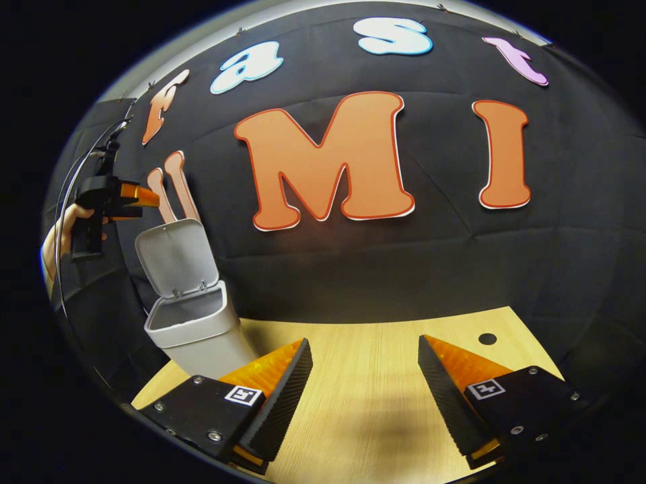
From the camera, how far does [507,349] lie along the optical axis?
0.318 m

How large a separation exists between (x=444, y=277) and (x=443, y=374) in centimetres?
45.1

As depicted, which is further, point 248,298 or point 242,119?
point 248,298

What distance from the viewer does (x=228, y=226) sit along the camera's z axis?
0.510 m

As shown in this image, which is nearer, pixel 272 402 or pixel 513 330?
pixel 272 402

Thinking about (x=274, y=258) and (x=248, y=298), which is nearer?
(x=274, y=258)

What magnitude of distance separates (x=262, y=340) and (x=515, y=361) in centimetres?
69.3

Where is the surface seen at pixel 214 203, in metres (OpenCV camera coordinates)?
(-0.276, -0.110, 0.489)

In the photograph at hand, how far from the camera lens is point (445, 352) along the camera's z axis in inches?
3.76

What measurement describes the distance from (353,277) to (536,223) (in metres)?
0.515

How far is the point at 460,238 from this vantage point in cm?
41.2

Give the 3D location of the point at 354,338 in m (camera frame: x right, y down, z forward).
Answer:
(0.077, 0.299, 0.530)

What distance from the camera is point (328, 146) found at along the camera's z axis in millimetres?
384

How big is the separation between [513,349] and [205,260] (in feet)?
2.648

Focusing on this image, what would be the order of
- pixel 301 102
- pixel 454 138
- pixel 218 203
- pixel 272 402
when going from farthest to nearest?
1. pixel 218 203
2. pixel 301 102
3. pixel 454 138
4. pixel 272 402

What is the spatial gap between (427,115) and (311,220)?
0.356 m

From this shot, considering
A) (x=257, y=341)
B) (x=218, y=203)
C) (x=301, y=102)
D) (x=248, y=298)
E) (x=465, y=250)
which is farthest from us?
(x=248, y=298)

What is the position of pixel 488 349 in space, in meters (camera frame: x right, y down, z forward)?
(0.393, 0.305, 0.347)

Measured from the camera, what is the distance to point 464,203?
0.379 meters

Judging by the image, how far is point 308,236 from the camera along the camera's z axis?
479 mm

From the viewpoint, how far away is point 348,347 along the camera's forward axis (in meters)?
0.498

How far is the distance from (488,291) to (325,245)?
468mm

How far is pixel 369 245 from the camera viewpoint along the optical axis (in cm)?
46.1
